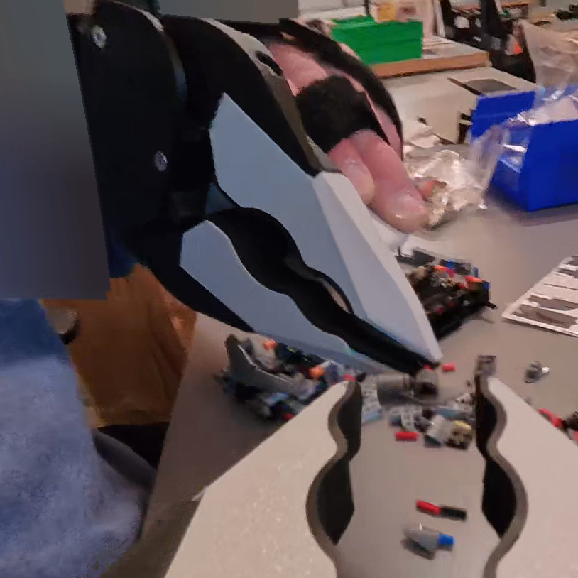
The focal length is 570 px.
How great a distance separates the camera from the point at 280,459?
0.100 metres

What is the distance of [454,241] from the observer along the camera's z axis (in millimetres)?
683

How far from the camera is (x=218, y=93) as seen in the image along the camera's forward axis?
205 millimetres

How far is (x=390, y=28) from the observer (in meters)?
2.097

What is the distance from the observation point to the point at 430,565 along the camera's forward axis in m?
0.273

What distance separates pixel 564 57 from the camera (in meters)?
0.697

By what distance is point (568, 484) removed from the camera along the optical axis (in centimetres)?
8.3

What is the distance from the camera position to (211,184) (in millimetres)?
237
